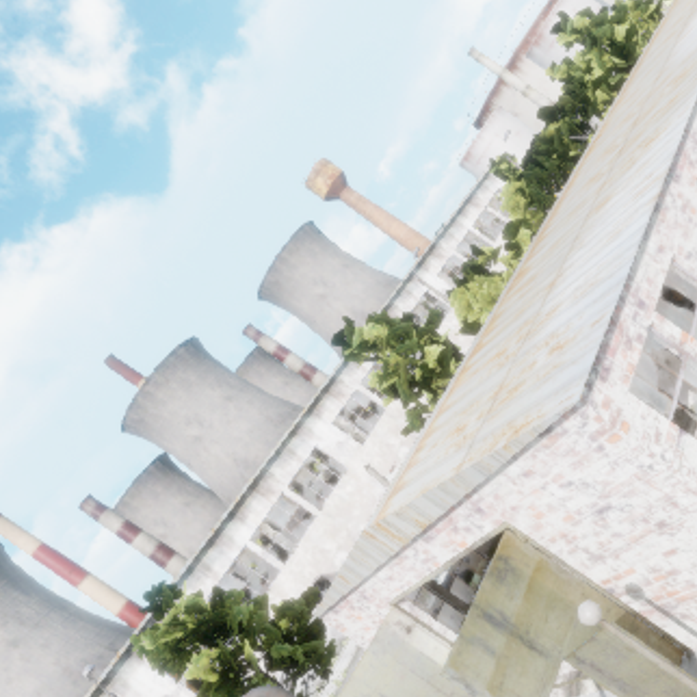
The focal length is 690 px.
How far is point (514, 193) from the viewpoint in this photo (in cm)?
4143

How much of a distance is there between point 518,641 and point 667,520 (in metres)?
3.20

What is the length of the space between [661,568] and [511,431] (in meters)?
3.39

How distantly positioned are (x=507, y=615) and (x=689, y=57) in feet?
56.0

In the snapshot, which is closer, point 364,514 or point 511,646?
point 511,646

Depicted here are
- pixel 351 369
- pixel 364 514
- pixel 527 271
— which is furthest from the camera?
pixel 351 369

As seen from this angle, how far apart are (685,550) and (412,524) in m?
4.87

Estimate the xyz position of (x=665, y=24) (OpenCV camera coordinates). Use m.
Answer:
(14.75, -14.91, 30.80)

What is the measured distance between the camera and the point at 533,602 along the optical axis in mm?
11475

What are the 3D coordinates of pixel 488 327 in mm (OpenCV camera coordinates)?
(3674, -529, 17509)

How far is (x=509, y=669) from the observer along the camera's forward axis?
35.6 ft

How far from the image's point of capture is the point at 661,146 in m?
14.8

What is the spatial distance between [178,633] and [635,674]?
15.0 metres

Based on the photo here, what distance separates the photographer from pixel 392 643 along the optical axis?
16078 millimetres

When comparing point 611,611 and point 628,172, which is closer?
point 611,611

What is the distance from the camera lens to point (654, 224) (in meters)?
12.2

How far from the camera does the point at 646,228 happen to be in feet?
38.0

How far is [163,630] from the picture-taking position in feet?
69.9

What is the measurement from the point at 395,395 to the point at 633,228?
1871cm

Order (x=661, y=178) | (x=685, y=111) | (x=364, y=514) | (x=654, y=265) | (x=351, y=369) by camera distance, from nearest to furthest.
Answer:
(x=654, y=265), (x=661, y=178), (x=685, y=111), (x=364, y=514), (x=351, y=369)

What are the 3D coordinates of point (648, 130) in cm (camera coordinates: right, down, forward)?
(781, -561, 1726)

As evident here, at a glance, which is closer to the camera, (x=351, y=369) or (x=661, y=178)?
(x=661, y=178)

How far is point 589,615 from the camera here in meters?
8.65
